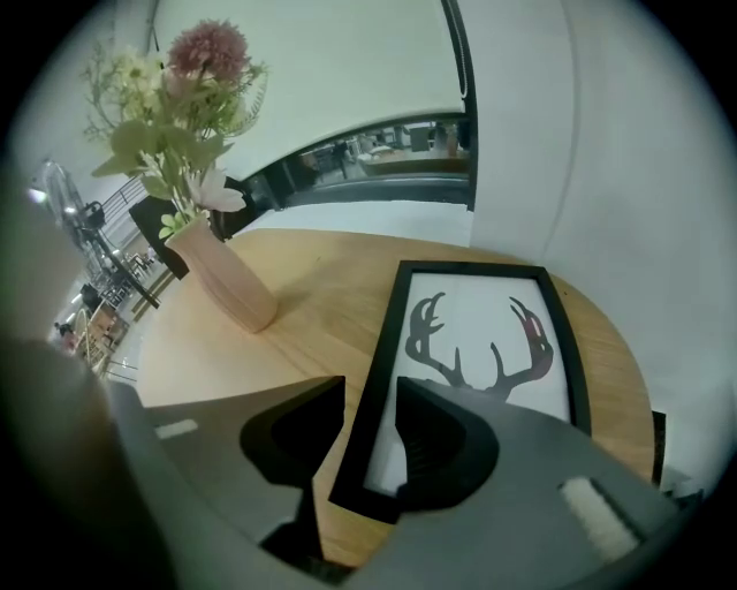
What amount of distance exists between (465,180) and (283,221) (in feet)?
2.275

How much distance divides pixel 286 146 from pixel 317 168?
8.94 inches

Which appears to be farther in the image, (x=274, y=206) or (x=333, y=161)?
(x=274, y=206)

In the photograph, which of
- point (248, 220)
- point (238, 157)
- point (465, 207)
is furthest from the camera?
point (248, 220)

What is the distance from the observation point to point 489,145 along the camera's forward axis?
159mm

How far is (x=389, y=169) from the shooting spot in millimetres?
526

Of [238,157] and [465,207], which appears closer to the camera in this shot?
[465,207]

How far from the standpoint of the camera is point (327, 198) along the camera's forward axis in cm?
67.5

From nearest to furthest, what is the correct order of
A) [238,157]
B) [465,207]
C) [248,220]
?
1. [465,207]
2. [238,157]
3. [248,220]

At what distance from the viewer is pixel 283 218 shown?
706 mm

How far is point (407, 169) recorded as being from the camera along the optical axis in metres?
0.497

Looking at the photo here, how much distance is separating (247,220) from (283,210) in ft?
0.807

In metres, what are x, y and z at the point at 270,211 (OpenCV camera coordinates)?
(-0.582, -0.458, 0.881)

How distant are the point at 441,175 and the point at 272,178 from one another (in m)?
0.758

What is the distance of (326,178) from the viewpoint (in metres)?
0.676

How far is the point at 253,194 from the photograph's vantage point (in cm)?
81.0

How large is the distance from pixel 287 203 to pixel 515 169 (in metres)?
0.938

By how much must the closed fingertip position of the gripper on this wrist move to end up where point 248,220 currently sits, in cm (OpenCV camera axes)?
(-68.0, -44.5, 71.9)

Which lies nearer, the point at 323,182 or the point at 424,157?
the point at 424,157

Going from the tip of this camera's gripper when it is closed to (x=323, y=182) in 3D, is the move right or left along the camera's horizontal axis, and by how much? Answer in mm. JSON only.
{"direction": "left", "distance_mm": 205}

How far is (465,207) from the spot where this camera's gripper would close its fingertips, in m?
0.479

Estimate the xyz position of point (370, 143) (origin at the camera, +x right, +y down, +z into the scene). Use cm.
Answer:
(0.1, -49.3, 48.3)

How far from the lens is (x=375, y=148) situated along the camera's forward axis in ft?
1.597

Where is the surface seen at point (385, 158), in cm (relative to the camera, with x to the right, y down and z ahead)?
(5.1, -44.5, 50.4)

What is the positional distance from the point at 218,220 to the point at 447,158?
108.8 cm

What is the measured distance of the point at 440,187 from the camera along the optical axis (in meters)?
0.441
